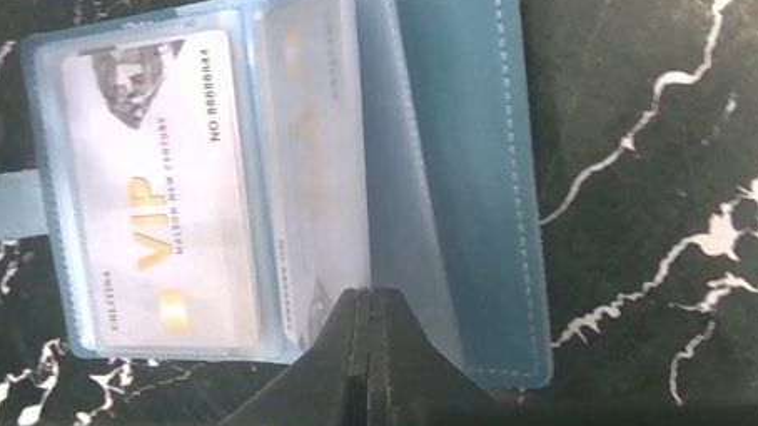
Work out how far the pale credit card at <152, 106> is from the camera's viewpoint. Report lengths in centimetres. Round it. 20 cm
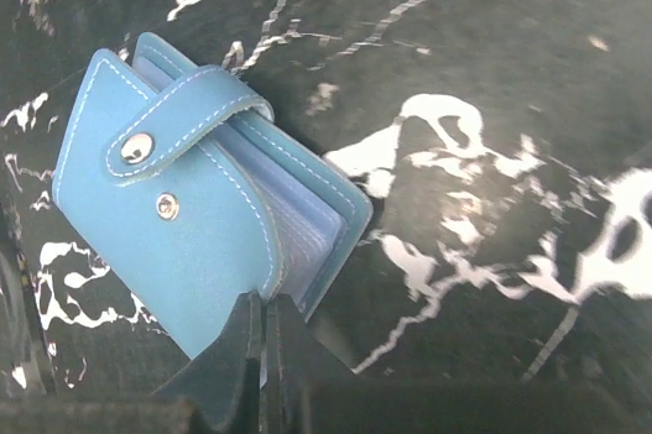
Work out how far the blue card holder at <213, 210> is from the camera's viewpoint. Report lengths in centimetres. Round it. 15 cm
